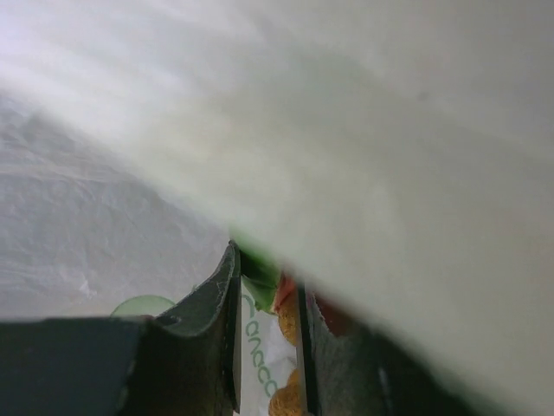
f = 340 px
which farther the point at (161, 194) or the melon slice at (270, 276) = the point at (161, 194)
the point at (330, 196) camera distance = 209 millimetres
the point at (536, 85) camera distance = 189 millimetres
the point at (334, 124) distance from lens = 208 millimetres
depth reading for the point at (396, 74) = 202 millimetres
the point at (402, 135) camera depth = 202 millimetres
